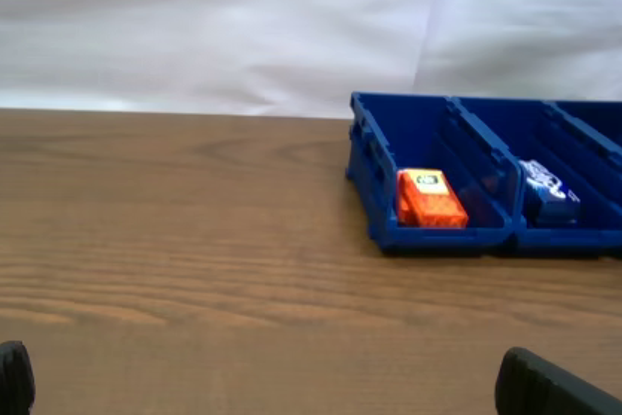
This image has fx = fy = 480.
How far to go forward till I'm level with the orange box at [429, 204]? (Unit: metres)
Approx. 0.270m.
quick check: the orange box at [429, 204] left or right of the tool tip
Right.
